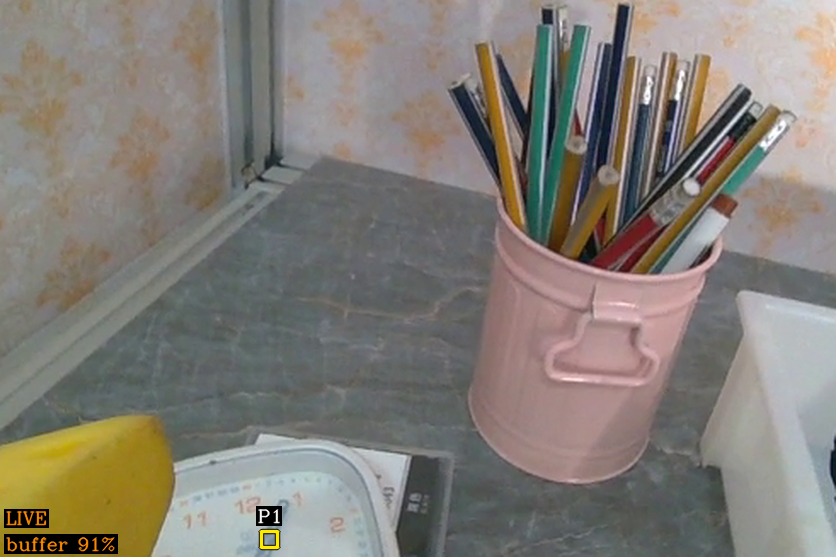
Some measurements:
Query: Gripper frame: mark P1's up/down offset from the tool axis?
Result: Should be 11.9 cm down.
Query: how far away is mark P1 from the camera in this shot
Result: 21.3 cm or so.
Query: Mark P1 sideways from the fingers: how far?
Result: Close to 7.3 cm left.
